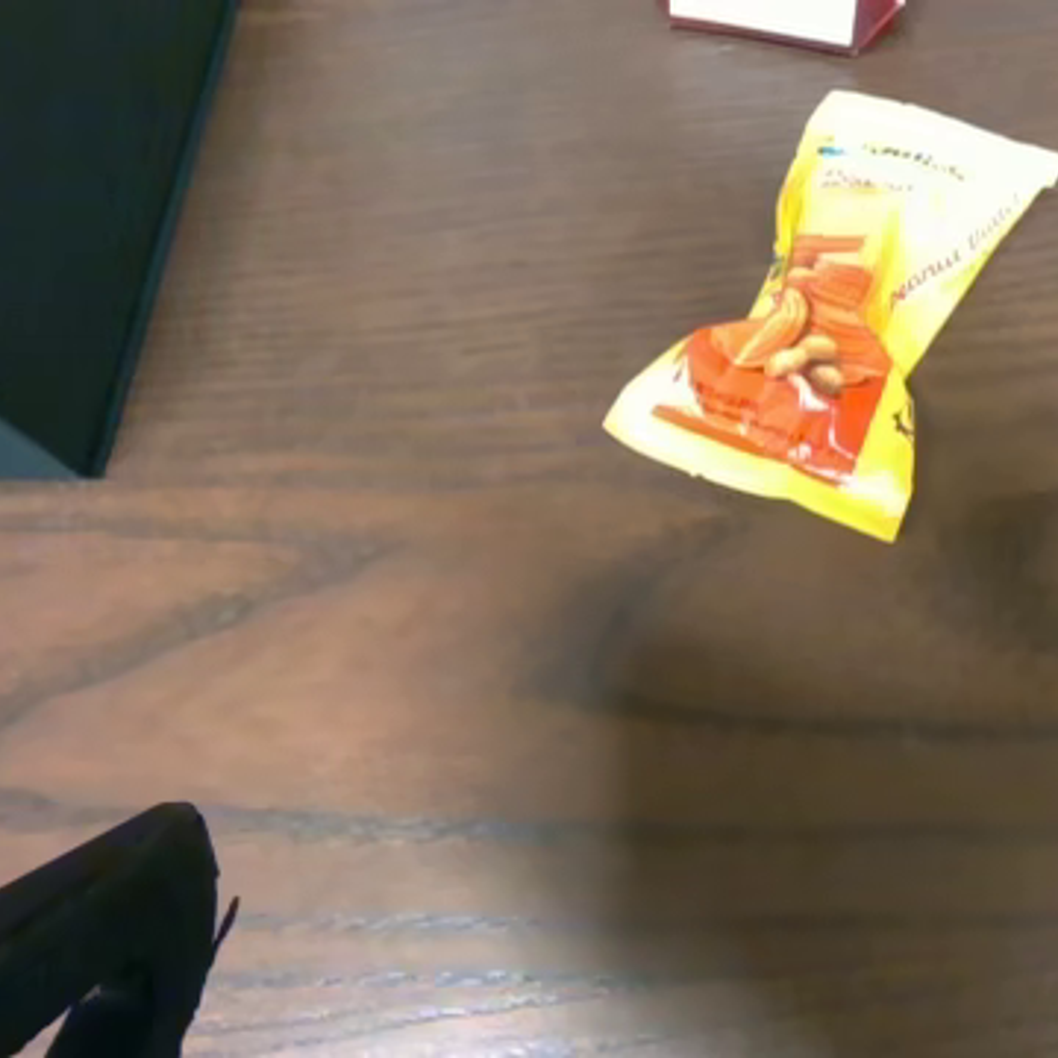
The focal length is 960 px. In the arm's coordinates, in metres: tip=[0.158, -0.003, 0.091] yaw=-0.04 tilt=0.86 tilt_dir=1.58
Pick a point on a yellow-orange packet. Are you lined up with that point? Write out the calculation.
Yellow-orange packet: pixel (771, 401)
Going straight down, the gripper lands at: (687, 915)
Gap right in the image ≈ 0.017 m
Gap up in the image ≈ 0.097 m
Image right, in the arm's axes = (cos(yaw), sin(yaw)) = (cos(-0.04), sin(-0.04)) = (0.999, -0.040)
Image up, in the arm's axes = (-sin(yaw), cos(yaw)) = (0.040, 0.999)
Move = gap right × image right + gap up × image up = 0.017 × (0.999, -0.040) + 0.097 × (0.040, 0.999) = (0.021, 0.096) m
Goal = tip + move = (0.158, -0.003) + (0.021, 0.096) = (0.179, 0.093) m
Length of the move = √(0.021² + 0.096²) = 0.098 m
Lined up (within 0.02 m)? 0.098 ≥ 0.02, so no
